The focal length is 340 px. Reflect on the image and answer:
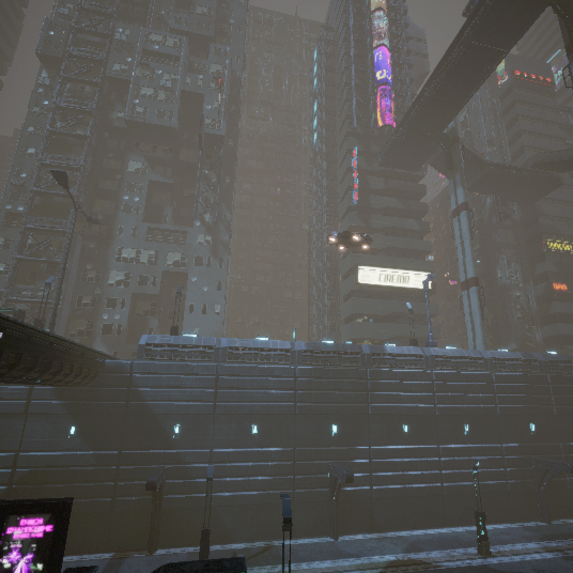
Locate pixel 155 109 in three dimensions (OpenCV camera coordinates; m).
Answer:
(-16.33, -22.07, 44.89)

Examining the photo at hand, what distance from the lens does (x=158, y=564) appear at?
1959 centimetres

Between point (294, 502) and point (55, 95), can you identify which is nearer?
point (294, 502)

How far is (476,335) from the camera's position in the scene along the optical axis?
34.4m

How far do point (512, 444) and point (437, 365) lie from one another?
899cm

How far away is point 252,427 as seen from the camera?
25.0 meters

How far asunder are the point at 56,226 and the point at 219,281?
59.9ft

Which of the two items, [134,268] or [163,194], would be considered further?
[163,194]

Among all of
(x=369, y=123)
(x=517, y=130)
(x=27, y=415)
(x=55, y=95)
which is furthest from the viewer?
(x=517, y=130)

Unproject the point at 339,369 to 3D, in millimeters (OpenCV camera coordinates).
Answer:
(4340, 6784, 27271)

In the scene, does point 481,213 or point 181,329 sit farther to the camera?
point 481,213

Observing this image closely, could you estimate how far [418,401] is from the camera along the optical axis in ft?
90.5

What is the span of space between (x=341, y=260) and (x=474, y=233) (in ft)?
77.1

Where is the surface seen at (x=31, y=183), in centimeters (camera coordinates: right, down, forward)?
(-2781, -1115, 3929)

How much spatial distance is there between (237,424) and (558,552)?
22962mm

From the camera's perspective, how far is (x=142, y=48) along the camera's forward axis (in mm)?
47448

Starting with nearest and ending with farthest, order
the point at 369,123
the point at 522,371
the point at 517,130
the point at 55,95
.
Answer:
the point at 522,371, the point at 55,95, the point at 369,123, the point at 517,130

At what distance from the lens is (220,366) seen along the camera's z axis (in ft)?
84.5

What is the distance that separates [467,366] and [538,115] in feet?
165

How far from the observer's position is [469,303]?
36.1 meters

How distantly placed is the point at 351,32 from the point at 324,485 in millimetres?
60405

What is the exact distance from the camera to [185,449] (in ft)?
78.3

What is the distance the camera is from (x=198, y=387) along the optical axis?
2507 centimetres
